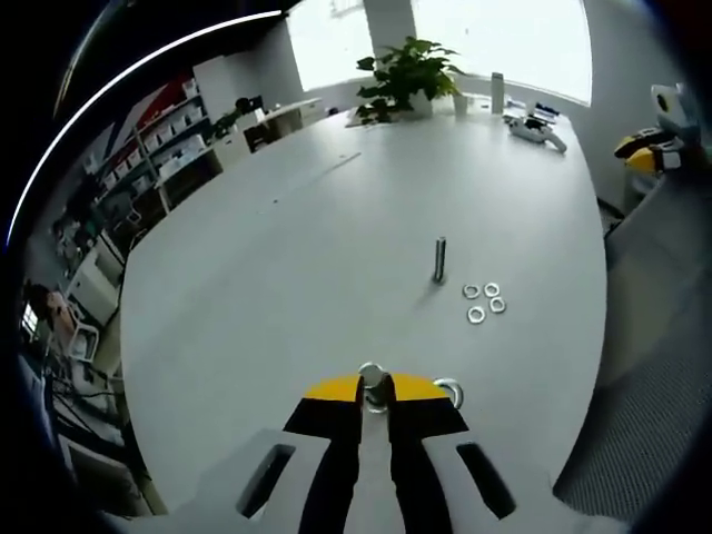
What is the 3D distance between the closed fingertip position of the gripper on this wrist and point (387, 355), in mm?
93

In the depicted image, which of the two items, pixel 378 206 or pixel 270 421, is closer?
pixel 270 421

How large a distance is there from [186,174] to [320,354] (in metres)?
4.858

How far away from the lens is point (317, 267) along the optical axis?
30.5 cm

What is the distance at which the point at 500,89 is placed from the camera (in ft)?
2.399

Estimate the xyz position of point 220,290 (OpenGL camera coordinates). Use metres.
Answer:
(-0.232, -0.031, -0.309)

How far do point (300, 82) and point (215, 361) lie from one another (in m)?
4.411

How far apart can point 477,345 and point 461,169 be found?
0.368 m

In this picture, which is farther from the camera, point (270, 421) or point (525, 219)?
point (525, 219)

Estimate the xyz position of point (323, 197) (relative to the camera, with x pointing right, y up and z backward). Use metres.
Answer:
(-0.092, 0.140, -0.429)

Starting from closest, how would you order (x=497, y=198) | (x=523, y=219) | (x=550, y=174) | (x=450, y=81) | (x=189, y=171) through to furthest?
1. (x=523, y=219)
2. (x=497, y=198)
3. (x=550, y=174)
4. (x=450, y=81)
5. (x=189, y=171)

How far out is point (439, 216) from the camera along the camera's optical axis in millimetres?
333

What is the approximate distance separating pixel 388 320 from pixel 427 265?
0.280 feet

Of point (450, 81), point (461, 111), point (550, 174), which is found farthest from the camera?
point (461, 111)

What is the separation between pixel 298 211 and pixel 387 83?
667 mm

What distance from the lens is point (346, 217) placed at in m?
0.370

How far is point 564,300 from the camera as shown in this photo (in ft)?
0.669

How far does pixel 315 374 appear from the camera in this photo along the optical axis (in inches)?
8.19

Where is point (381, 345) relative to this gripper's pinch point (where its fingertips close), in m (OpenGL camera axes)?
(0.012, -0.021, -0.095)

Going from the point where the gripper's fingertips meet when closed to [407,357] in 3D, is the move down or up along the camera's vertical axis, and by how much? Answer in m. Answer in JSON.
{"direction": "down", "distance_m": 0.030}

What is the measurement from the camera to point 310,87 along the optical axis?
291.3cm

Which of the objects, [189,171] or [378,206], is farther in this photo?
[189,171]

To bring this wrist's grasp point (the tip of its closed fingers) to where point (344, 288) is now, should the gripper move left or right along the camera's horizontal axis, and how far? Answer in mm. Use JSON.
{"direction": "left", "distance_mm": 29}

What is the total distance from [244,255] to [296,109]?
306.4cm

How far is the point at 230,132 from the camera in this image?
2280mm

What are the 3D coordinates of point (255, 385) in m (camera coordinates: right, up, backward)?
(-0.122, -0.121, -0.205)

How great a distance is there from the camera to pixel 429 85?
62.1 centimetres
